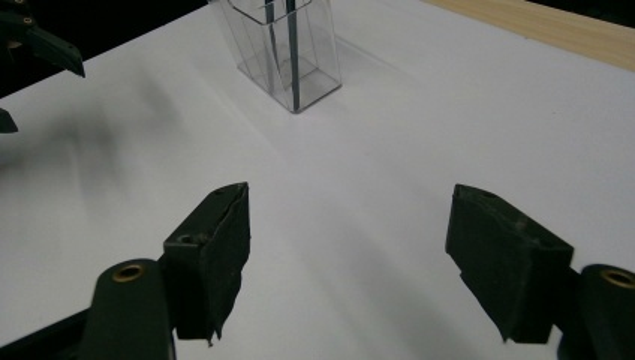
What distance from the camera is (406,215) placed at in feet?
0.72

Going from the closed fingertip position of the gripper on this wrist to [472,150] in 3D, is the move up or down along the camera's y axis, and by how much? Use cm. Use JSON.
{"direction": "up", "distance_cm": 2.8}

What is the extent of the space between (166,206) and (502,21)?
408mm

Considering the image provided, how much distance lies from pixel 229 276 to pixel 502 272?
6.5cm

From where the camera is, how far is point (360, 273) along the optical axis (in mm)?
201

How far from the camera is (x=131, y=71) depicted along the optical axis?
1.375ft

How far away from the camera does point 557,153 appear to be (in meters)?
0.23

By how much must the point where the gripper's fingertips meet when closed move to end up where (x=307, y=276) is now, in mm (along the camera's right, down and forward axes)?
(-15, 55, 94)

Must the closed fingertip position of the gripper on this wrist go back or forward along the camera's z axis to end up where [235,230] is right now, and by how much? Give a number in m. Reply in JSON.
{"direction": "back", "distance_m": 0.028}

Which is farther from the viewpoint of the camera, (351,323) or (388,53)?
(388,53)

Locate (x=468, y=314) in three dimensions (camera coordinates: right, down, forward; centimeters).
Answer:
(8.2, 7.3, 17.6)

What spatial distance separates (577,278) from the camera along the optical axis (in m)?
0.07

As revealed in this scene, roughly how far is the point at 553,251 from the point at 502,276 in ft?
0.04

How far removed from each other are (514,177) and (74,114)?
45.6 cm

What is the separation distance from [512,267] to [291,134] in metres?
0.24

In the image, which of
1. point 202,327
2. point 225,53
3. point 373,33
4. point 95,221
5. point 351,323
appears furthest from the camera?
point 225,53

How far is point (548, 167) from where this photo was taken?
221 mm

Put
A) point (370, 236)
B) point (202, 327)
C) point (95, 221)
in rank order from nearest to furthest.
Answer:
point (202, 327) < point (370, 236) < point (95, 221)

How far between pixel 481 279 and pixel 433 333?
10.9cm

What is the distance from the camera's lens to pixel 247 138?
11.69 inches

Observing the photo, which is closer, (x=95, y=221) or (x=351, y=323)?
(x=351, y=323)

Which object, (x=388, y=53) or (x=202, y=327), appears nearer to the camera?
(x=202, y=327)

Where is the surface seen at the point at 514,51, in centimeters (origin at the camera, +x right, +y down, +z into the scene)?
(18.4, -11.9, 30.1)

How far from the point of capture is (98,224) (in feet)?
0.88

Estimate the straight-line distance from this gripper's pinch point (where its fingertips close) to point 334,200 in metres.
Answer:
0.12

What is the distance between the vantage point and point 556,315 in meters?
0.07

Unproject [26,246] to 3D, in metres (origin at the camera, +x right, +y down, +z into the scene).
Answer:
(-0.243, 0.056, 0.270)
